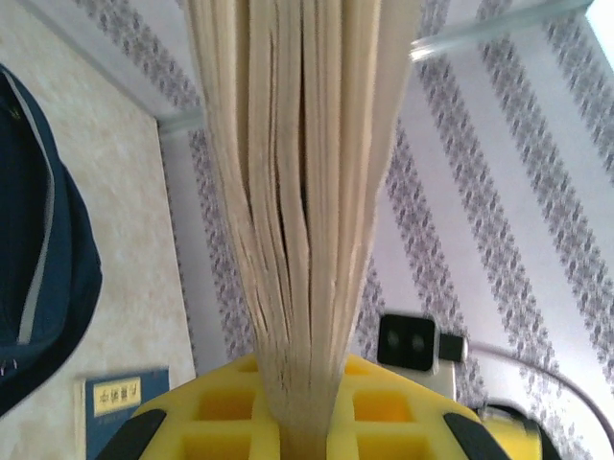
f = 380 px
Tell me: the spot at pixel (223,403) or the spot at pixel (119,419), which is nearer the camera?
the spot at pixel (223,403)
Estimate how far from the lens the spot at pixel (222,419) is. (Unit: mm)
73 mm
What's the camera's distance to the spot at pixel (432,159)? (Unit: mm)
774 mm
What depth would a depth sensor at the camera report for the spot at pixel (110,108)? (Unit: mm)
640 mm
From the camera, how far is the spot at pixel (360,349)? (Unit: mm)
729 mm
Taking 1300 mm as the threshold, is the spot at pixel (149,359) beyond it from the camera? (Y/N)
N
